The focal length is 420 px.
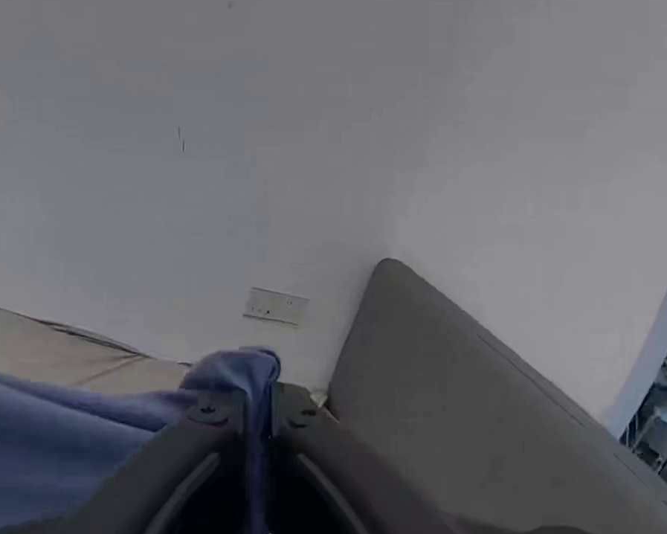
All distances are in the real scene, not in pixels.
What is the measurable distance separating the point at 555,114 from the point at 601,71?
14.0 centimetres

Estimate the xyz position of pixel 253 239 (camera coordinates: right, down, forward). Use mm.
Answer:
(-226, -79, 1190)

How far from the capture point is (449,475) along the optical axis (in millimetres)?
731

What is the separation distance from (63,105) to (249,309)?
804 millimetres

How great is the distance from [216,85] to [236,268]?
52.3cm

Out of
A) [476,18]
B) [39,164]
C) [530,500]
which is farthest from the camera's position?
[476,18]

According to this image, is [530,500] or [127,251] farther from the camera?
[127,251]

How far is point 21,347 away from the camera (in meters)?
0.939

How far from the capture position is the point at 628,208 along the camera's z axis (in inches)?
23.17

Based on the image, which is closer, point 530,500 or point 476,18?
point 530,500

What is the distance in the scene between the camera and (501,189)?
90.7cm

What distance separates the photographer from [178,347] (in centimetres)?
124.4

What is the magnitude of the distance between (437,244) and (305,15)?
71.3 cm

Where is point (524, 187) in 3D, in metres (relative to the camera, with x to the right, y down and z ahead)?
(0.408, -0.156, 0.836)

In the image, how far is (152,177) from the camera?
1.052 metres

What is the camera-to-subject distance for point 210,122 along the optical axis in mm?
1048

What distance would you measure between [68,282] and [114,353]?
0.837ft

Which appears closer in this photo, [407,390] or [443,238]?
[407,390]

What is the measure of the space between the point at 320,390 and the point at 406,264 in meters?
0.523

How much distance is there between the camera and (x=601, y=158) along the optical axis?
2.137 feet

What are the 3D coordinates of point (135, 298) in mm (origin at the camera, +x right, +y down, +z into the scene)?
(-577, 104, 1153)

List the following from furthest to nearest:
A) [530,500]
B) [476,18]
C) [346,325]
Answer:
1. [346,325]
2. [476,18]
3. [530,500]

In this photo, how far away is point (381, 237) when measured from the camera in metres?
1.299
